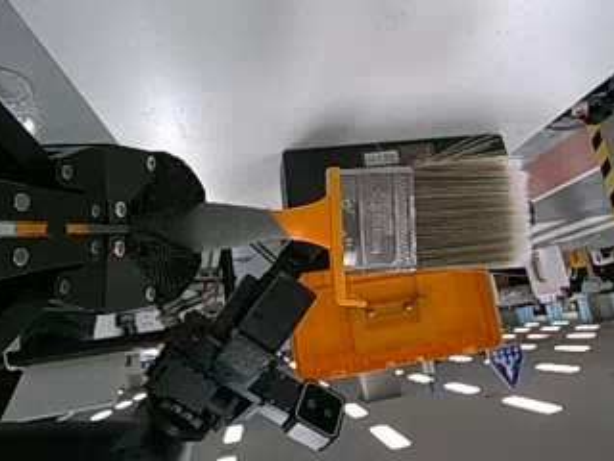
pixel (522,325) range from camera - 928.7cm
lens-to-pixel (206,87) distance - 41.3cm
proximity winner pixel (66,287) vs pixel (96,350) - pixel (66,287)
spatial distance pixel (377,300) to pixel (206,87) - 47.7cm
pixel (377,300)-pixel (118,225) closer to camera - pixel (118,225)
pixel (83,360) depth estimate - 162.6cm
